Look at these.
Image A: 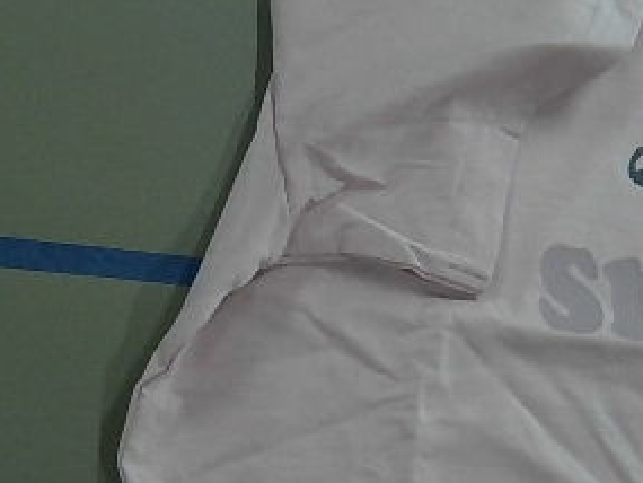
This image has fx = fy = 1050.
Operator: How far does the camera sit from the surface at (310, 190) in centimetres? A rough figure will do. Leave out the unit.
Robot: 36
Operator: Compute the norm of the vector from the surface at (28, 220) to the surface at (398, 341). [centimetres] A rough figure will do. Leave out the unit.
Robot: 13
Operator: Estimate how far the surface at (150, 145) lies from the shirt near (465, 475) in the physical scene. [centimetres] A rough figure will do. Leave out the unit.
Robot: 15
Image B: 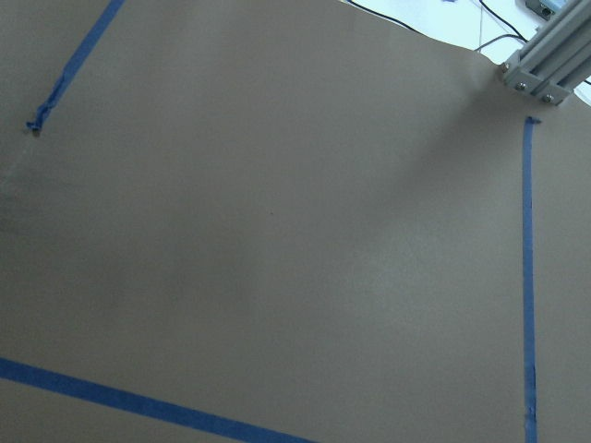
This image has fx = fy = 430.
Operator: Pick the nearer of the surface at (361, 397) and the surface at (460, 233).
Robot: surface at (361, 397)
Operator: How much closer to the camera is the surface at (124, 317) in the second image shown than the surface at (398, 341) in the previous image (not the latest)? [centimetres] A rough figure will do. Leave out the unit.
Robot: 9
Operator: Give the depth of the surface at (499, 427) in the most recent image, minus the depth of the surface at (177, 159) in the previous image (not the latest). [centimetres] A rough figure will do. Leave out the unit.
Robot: -6
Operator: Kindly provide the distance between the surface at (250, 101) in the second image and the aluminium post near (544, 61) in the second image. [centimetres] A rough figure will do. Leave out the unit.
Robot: 28
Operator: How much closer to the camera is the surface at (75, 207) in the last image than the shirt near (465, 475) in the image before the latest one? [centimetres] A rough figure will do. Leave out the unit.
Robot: 7
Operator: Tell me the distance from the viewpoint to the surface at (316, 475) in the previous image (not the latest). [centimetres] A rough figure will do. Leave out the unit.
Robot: 34
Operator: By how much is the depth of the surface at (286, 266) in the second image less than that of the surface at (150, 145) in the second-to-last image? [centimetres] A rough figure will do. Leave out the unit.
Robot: 5
